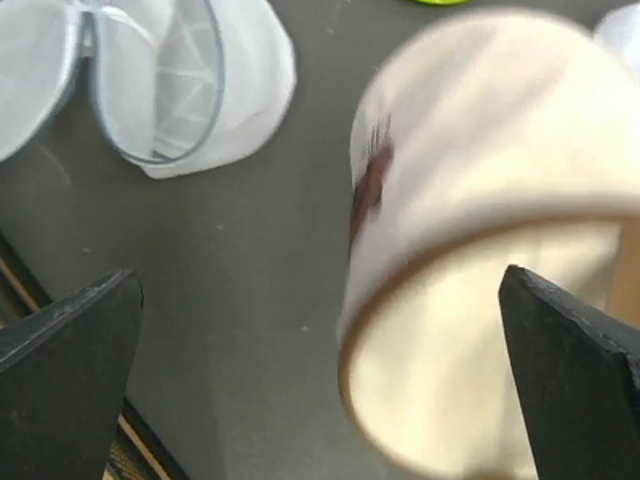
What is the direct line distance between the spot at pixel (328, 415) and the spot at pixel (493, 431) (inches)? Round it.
Close to 10 in.
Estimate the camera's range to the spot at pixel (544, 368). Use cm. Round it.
That's 12 cm.
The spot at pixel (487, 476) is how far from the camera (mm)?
Roughly 271 mm.
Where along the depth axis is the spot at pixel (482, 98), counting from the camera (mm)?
Somewhere near 242 mm.
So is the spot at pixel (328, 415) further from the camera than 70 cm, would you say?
No
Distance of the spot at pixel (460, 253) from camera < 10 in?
Yes
